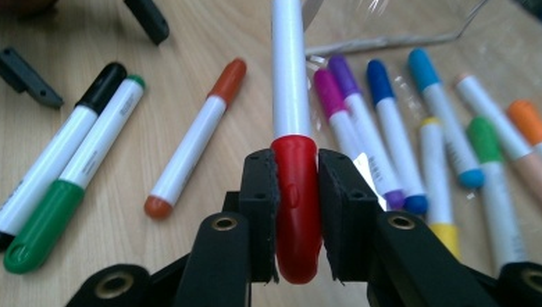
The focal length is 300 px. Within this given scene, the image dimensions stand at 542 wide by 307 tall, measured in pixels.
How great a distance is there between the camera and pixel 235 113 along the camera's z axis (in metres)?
0.222

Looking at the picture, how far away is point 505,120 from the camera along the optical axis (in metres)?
0.237

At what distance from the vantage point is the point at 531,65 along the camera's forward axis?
0.309 meters

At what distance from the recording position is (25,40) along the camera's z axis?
0.232 metres

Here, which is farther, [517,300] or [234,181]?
[234,181]

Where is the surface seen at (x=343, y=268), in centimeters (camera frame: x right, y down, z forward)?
(1.9, 3.1, 8.0)

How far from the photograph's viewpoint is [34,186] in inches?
6.27

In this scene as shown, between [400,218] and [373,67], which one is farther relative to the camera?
[373,67]

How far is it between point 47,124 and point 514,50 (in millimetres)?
435

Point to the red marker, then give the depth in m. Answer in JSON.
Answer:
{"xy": [291, 117], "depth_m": 0.122}

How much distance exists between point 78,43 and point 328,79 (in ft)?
0.657

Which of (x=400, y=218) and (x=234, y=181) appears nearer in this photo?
(x=400, y=218)

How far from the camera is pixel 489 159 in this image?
0.214 meters

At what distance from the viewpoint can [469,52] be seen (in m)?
0.306

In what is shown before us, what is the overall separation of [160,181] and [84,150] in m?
0.048

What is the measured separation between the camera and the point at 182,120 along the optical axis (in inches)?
8.36

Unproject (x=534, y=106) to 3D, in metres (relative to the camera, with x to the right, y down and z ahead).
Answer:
(0.241, -0.043, 0.275)

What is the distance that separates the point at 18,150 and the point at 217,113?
0.124m
